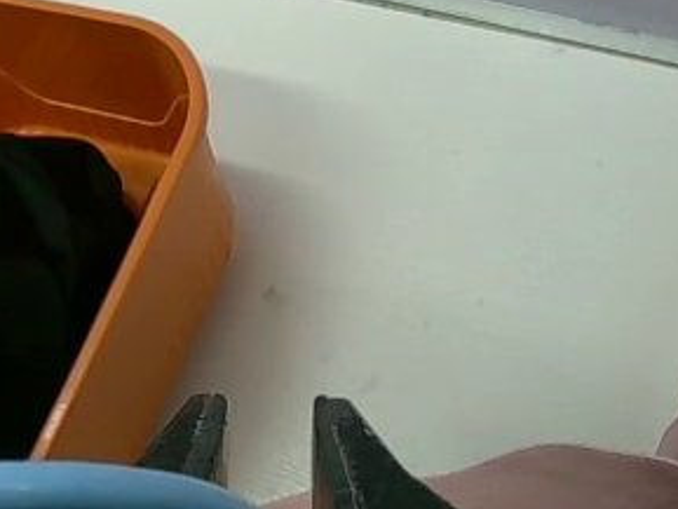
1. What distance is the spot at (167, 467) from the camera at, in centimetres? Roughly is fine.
11 cm
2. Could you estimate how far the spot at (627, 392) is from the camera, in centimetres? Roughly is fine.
58 cm
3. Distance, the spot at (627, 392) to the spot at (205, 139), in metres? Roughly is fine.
0.30 m
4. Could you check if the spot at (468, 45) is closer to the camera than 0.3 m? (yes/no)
No
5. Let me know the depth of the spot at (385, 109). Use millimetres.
698 mm
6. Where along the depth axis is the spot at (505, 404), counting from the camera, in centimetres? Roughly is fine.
59 cm
